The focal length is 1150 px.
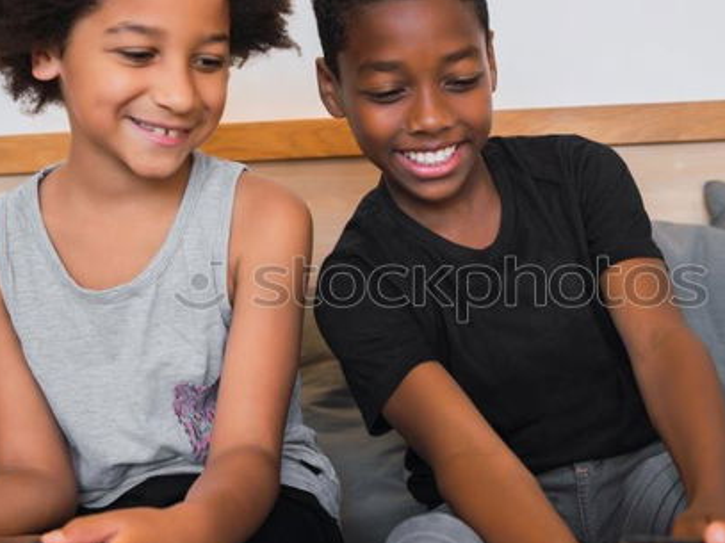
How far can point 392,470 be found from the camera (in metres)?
1.28

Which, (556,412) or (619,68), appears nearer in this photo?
(556,412)

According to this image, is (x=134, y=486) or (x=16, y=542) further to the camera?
(x=134, y=486)

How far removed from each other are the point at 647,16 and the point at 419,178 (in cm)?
58

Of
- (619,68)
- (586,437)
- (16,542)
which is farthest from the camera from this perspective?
(619,68)

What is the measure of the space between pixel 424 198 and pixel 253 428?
0.98ft

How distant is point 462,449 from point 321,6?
490 millimetres

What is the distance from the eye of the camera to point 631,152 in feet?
5.04

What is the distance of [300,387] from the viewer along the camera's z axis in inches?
53.7

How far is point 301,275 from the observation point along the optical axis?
3.73ft

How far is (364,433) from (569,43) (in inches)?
24.5

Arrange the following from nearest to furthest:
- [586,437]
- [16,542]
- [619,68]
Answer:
[16,542] < [586,437] < [619,68]

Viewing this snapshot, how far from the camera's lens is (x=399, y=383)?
1.05m

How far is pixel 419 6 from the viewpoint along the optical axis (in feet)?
3.66

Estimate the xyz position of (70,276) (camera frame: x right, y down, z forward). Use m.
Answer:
(-0.28, 0.01, 1.13)

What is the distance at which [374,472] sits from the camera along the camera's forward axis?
4.20 feet

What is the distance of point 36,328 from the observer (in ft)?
3.67

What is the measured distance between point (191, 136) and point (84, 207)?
0.48ft

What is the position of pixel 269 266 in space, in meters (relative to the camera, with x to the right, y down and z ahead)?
(-0.09, 0.00, 1.10)

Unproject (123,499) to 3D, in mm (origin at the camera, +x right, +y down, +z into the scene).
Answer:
(-224, 215, 1098)

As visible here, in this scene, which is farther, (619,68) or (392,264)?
(619,68)

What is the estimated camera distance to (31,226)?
1163 mm

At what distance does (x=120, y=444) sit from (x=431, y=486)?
11.9 inches
